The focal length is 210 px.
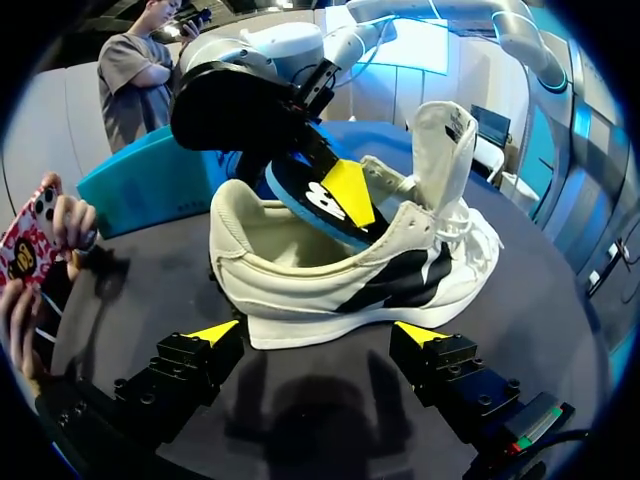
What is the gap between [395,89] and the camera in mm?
1615

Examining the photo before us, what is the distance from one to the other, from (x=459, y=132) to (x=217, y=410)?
0.263 meters

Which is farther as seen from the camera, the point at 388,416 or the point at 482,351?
the point at 482,351

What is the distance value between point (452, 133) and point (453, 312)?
0.487ft

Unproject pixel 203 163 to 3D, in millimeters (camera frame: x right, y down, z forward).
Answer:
(-167, -119, 260)

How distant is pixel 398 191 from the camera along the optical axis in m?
0.154

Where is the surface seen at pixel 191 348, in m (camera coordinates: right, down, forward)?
(-0.049, 0.040, 0.063)

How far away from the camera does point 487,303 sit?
0.572 ft

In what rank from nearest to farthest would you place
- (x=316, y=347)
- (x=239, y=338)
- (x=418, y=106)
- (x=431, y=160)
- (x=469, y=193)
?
(x=239, y=338) < (x=431, y=160) < (x=316, y=347) < (x=469, y=193) < (x=418, y=106)

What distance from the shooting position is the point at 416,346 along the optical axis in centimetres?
8.0

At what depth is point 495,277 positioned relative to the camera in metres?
0.198

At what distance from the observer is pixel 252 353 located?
155 millimetres

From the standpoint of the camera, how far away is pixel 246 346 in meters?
0.159

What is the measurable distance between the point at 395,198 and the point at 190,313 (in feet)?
0.723

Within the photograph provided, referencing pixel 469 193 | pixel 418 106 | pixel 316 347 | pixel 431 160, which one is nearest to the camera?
pixel 431 160

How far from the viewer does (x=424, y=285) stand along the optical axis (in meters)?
0.136

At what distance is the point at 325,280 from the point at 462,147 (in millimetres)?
101

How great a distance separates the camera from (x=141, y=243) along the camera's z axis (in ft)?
0.860

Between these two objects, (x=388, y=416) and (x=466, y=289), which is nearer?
(x=388, y=416)

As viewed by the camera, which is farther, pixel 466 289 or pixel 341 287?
pixel 466 289

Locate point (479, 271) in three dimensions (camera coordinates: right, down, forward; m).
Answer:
(0.143, 0.024, 0.147)

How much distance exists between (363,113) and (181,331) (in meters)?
2.251

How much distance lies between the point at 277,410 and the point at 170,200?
0.327 meters
